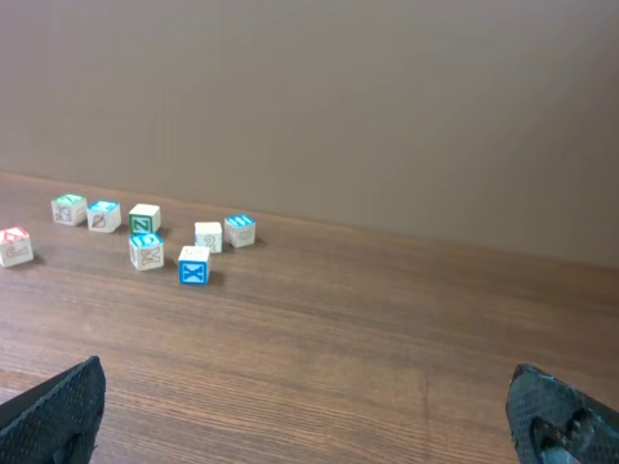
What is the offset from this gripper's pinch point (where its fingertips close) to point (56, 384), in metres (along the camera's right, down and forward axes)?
(-0.047, -0.005, -0.016)

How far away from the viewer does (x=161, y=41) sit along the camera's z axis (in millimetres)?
567

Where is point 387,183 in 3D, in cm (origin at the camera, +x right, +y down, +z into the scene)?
(11.3, -7.0, 60.8)

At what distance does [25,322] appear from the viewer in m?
0.368

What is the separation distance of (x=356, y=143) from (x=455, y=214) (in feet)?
0.591

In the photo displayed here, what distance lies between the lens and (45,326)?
36.8 cm

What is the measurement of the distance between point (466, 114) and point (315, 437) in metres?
0.447

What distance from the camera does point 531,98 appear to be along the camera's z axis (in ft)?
1.763

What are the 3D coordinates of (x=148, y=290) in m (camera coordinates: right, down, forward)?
(-0.167, 0.061, 0.433)

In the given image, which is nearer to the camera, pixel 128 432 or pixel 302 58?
pixel 128 432

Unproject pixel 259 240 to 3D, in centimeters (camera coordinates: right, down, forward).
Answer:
(-6.6, 1.1, 56.2)

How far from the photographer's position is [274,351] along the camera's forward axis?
37.4cm

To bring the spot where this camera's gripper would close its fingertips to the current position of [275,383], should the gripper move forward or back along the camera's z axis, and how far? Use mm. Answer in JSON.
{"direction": "forward", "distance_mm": 244}

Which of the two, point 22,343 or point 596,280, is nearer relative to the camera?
point 22,343

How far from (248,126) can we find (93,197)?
0.862ft

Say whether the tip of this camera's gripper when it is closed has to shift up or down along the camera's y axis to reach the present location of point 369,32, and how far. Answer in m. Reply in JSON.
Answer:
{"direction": "up", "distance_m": 0.288}

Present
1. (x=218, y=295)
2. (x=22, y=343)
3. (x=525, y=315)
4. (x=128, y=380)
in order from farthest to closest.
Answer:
(x=525, y=315) > (x=218, y=295) > (x=22, y=343) > (x=128, y=380)

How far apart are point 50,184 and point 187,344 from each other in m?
0.448

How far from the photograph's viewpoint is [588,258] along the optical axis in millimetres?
616

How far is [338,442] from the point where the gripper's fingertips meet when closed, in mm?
233

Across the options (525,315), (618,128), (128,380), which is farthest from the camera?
(618,128)

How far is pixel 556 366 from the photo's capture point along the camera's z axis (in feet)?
1.306

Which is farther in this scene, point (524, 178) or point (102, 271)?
point (524, 178)

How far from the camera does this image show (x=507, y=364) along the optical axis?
1.288 feet

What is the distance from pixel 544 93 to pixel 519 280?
0.796ft

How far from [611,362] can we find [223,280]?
0.406m

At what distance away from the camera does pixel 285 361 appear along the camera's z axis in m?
0.363
